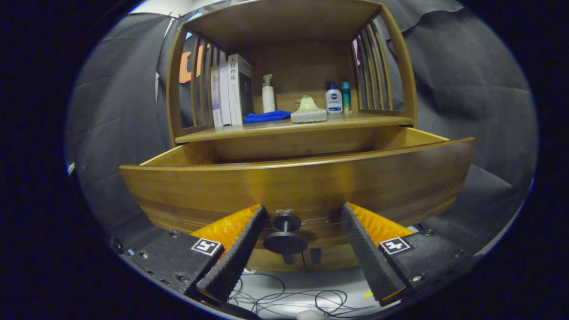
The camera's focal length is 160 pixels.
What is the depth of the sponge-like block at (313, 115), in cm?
32.0
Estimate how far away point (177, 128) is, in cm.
29.1
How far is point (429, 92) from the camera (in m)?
0.59
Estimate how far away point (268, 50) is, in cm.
54.4
